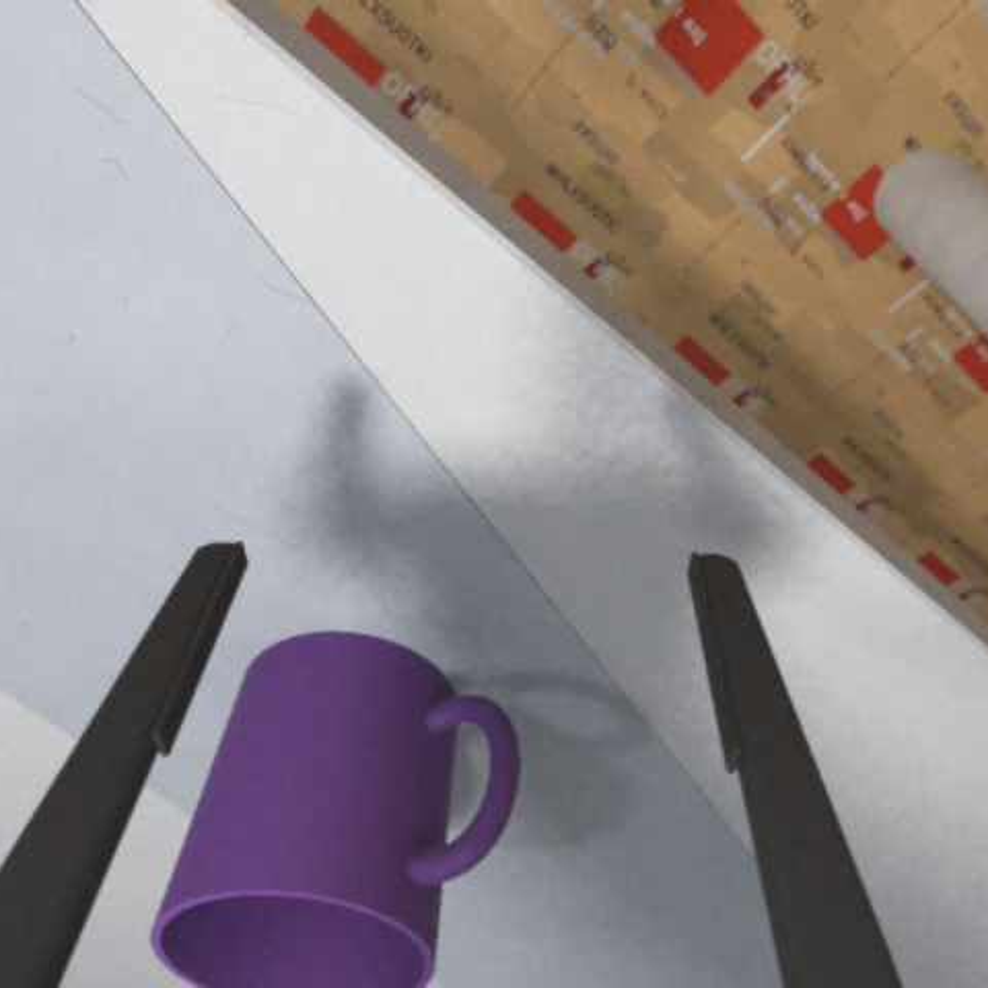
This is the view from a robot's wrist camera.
To center on the mug, the arm must translate left.
The straight-line distance between the gripper tips and the spot at pixel (581, 919) is thirty-eight centimetres.
The along-axis distance from the fingertips to the mug works out to three centimetres.
Distance from the fingertips to the spot at pixel (36, 192): sixteen centimetres.
